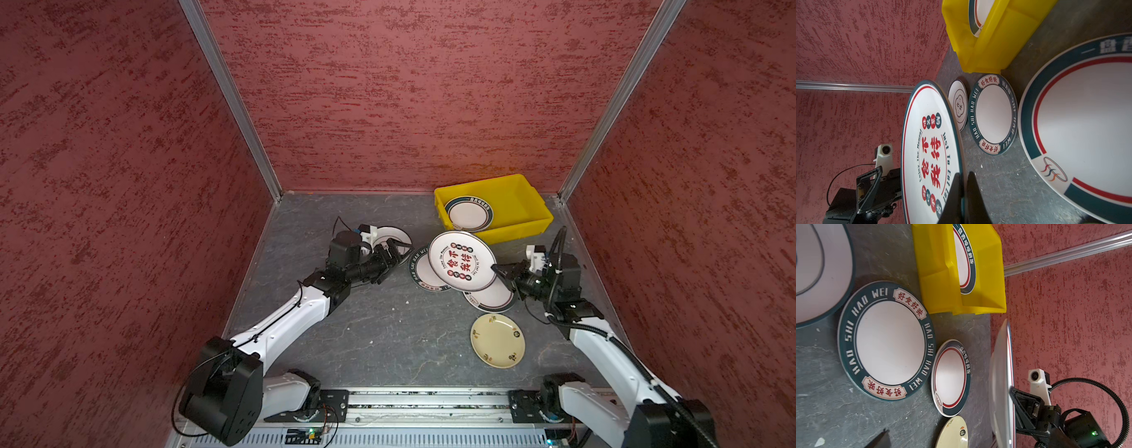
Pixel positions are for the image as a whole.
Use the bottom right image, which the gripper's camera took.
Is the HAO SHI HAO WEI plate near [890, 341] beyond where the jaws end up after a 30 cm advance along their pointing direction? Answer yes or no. No.
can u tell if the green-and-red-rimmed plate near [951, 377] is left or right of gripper left
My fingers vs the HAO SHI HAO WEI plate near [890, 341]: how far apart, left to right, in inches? 5.0 left
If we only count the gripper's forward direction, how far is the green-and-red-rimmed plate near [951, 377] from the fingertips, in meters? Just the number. 0.285
